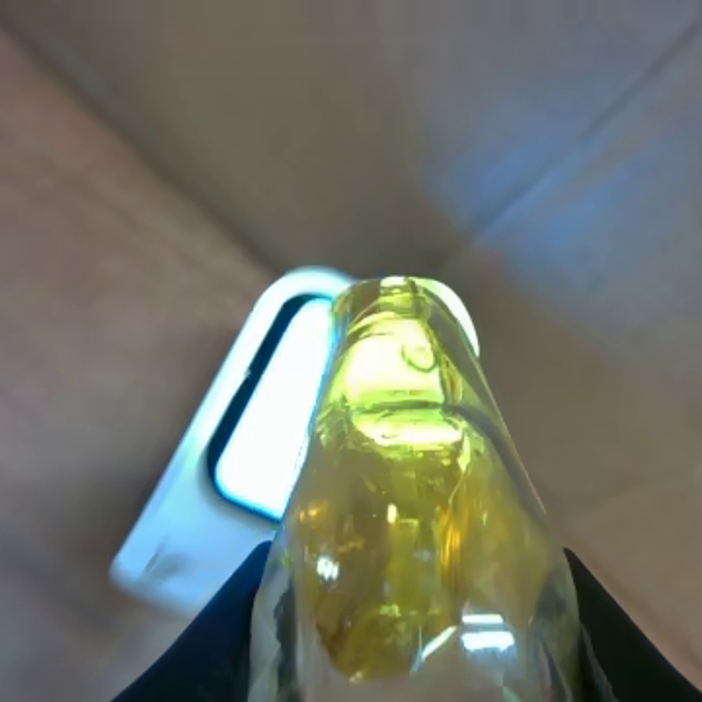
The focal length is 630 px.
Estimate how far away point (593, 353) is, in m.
0.27
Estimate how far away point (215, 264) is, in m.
0.32
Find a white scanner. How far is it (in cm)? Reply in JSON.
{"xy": [238, 459], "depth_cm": 21.6}
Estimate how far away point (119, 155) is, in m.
0.32
